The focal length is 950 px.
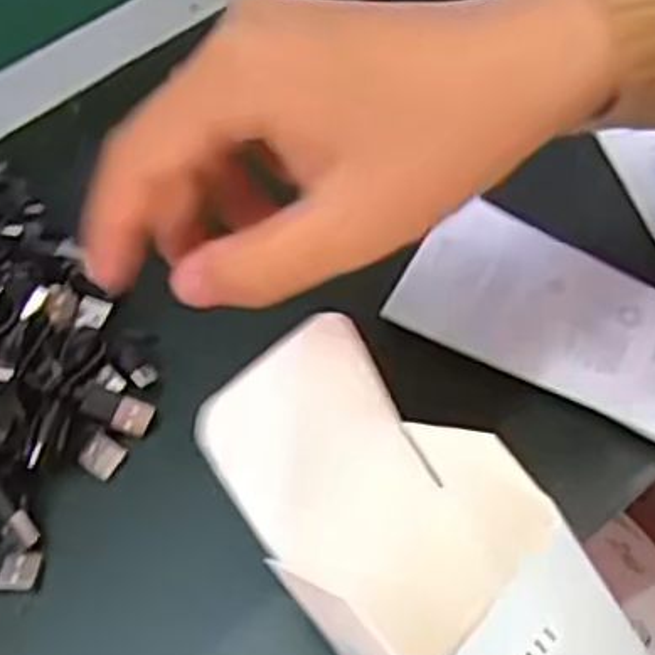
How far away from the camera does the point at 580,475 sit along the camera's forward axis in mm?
342

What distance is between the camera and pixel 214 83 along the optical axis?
226 mm

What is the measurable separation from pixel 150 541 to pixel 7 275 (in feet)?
0.361

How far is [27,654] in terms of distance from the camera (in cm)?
34.0

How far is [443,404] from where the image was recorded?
35.7 centimetres

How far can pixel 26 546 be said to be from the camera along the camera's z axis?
34.7 centimetres

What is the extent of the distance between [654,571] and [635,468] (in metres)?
0.180

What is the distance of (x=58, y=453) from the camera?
36.0 centimetres

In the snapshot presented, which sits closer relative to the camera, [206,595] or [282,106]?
[282,106]

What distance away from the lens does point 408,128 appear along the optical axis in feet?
0.752

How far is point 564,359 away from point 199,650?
17.0 centimetres

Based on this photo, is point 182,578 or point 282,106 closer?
point 282,106

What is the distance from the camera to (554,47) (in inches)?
9.23

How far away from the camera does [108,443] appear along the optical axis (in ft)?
1.186

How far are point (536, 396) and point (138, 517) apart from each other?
0.505 ft

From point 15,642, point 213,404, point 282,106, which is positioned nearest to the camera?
point 282,106

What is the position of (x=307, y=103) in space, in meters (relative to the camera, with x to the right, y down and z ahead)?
(-0.004, -0.052, 0.225)

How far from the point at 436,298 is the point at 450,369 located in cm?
2.9

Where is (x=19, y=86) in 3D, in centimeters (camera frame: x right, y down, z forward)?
(-14.2, -11.2, 45.8)

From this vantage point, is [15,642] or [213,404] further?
[15,642]

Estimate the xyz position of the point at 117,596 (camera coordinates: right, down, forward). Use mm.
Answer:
(-75, 97, 350)

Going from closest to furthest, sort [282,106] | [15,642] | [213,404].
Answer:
[282,106] < [213,404] < [15,642]

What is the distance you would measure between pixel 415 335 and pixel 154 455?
0.109 m
